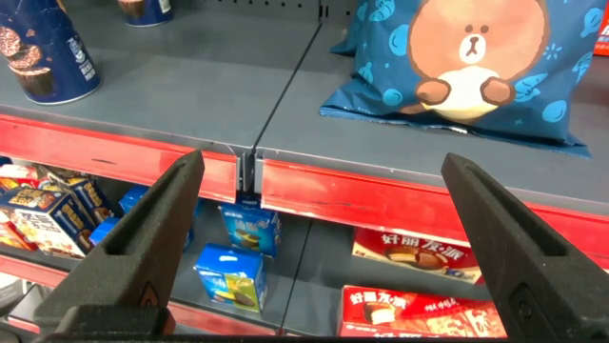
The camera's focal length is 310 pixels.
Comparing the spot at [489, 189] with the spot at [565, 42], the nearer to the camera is the spot at [489, 189].
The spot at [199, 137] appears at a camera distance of 26.2 cm.
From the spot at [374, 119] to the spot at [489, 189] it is 18.0 cm.
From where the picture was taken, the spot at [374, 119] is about 27.4 cm away.
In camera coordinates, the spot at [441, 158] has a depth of 24.2 cm.
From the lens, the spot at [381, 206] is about 23.5 cm away.
